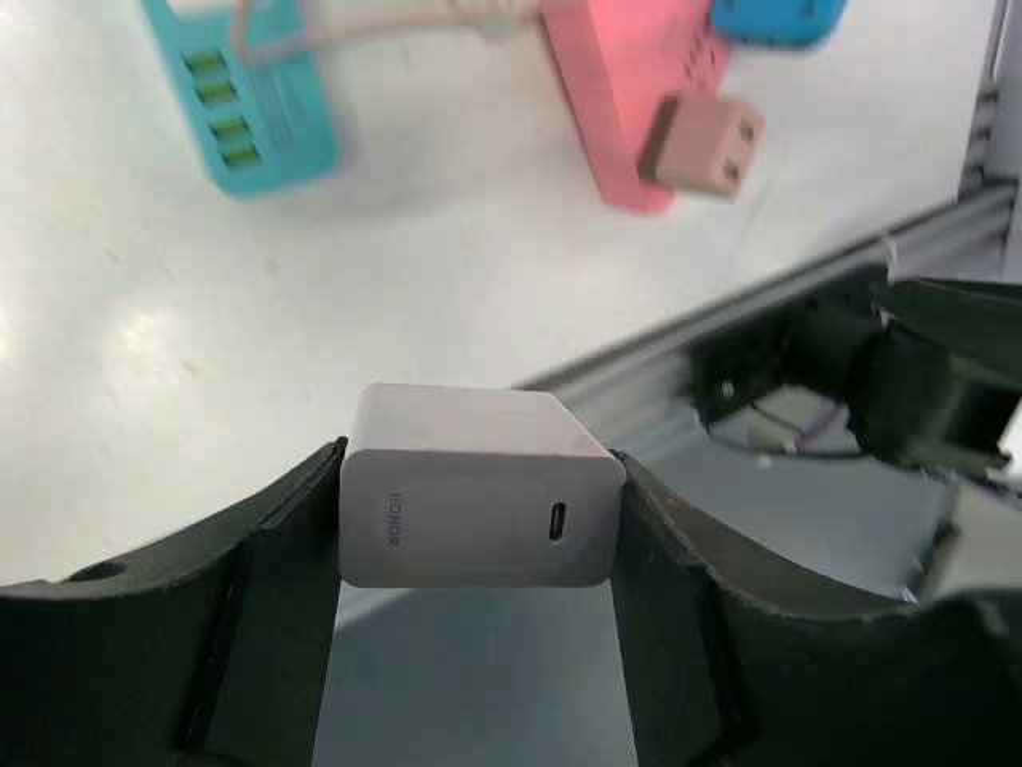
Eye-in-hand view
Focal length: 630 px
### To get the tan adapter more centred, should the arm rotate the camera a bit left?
no

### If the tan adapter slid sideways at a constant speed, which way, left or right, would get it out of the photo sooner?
right

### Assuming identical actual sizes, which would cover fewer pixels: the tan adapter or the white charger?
the tan adapter

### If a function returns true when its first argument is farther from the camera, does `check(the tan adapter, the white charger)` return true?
yes

